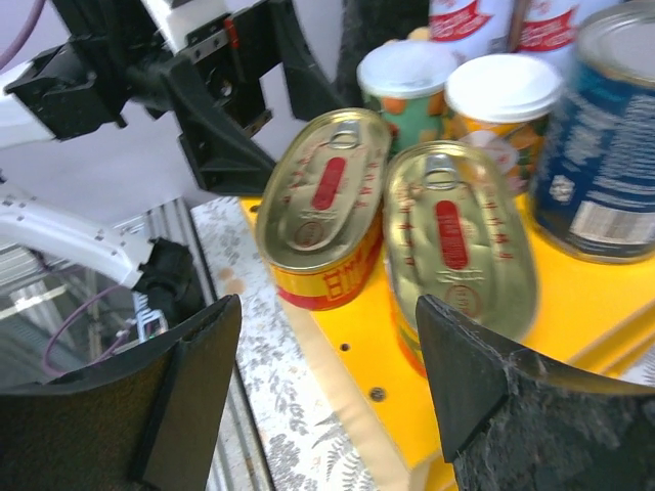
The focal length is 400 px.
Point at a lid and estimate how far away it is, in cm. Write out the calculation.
Pixel: (410, 69)
Endpoints: (357, 69), (454, 69)
Size in the image = 454 - 357 = 97 px
Physical size ~ 6.6 cm
Distance = focal length * physical size / size in the image = 400 * 6.6 / 97 = 27.2 cm
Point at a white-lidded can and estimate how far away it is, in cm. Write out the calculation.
Pixel: (472, 28)
Endpoints: (430, 32), (508, 32)
Size in the image = 508 - 430 = 78 px
Physical size ~ 5.3 cm
Distance = focal length * physical size / size in the image = 400 * 5.3 / 78 = 27.2 cm
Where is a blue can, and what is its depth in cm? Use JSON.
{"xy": [592, 186], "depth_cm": 20.1}
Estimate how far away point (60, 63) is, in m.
0.329
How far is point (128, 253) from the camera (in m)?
0.536
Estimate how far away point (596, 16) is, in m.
0.196
